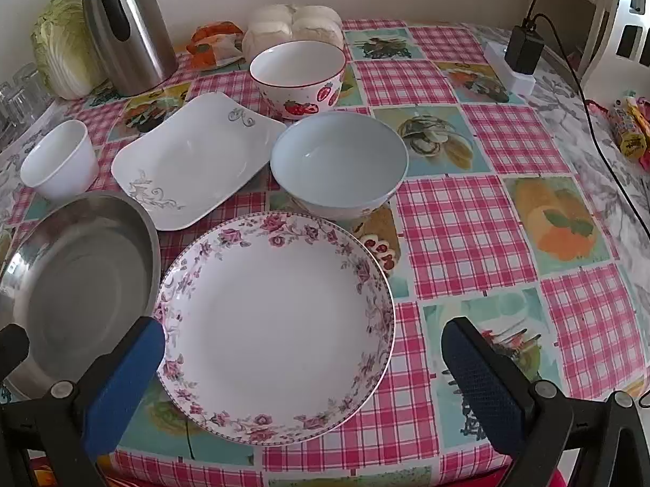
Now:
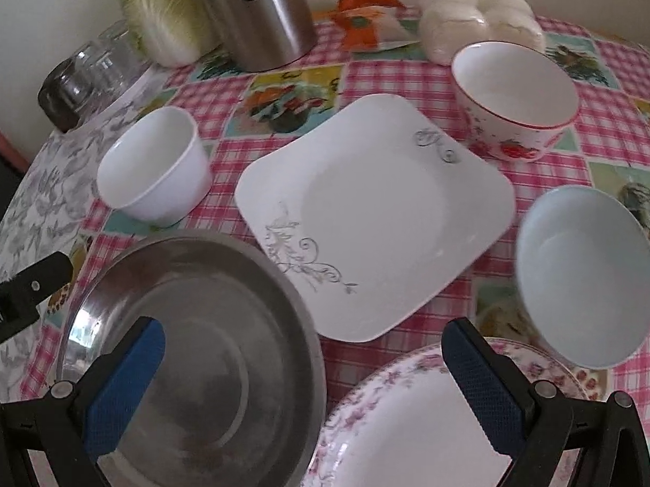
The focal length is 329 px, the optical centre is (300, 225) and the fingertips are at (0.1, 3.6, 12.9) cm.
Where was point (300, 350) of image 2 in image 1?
[149, 248]
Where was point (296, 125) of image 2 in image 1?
[155, 125]
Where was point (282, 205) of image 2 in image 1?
[141, 171]
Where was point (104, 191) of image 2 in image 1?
[26, 179]
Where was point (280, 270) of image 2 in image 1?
[137, 202]
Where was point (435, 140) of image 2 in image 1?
[241, 114]
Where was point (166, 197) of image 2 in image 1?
[68, 176]
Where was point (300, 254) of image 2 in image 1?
[152, 196]
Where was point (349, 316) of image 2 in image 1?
[177, 219]
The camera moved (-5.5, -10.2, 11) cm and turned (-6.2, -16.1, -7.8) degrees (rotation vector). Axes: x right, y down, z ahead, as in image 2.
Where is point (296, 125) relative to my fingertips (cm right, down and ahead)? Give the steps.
In image 1: (155, 125)
Lens distortion: too large to triangulate
Estimated depth: about 31.5 cm
Right of the camera: about -0.4 cm
Down from the camera: about -9.9 cm
From the fingertips = (right, down, depth) - fingertips = (-0.4, -9.9, 31.5) - (0.1, 3.6, 12.9) = (-0.5, -13.5, 18.6) cm
Would the fingertips close on that exact spot? no
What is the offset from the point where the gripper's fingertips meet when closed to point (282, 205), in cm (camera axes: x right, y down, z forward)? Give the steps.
In image 1: (141, 171)
Lens distortion: too large to triangulate
Estimated depth: about 25.7 cm
Right of the camera = (x - centre x) * depth / focal length = (282 - 300) * 25.7 / 329 = -1.4 cm
Down from the camera = (y - centre y) * depth / focal length = (205 - 225) * 25.7 / 329 = -1.6 cm
From the fingertips = (right, down, depth) - fingertips = (-1.4, -1.6, 25.7) - (0.1, 3.6, 12.9) = (-1.5, -5.2, 12.8) cm
Would the fingertips close on that exact spot? no
